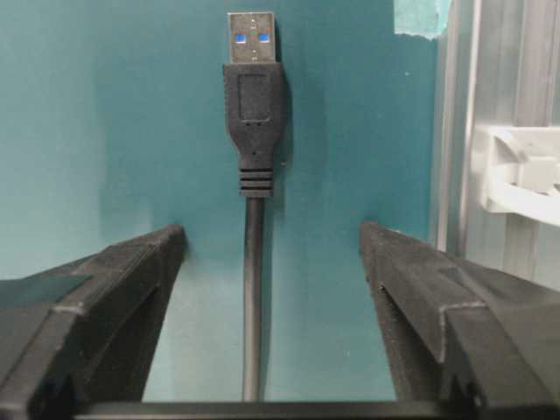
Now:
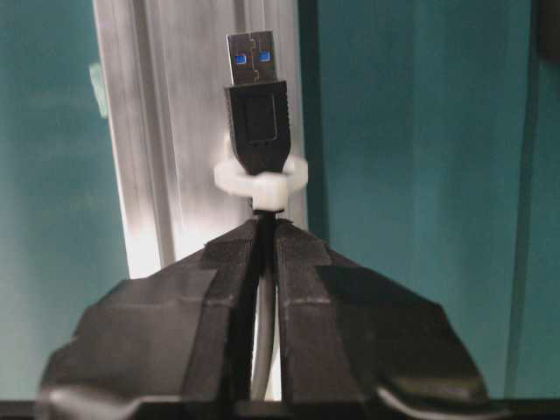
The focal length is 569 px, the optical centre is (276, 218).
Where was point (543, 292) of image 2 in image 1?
out of view
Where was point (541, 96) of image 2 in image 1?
out of view
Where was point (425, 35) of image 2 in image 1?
out of view
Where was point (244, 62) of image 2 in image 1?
moved
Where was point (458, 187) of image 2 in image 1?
out of view
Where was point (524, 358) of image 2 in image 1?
out of view
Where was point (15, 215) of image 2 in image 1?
out of view
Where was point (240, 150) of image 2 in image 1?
moved
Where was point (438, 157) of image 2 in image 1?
out of view
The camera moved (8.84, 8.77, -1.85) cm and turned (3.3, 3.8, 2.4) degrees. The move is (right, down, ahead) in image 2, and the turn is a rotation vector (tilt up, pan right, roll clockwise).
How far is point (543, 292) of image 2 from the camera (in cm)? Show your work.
In image 1: out of view, so can't triangulate
Estimated depth ≈ 22.7 cm
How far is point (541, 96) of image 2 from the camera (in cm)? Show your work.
In image 1: out of view, so can't triangulate
Estimated depth ≈ 20.7 cm
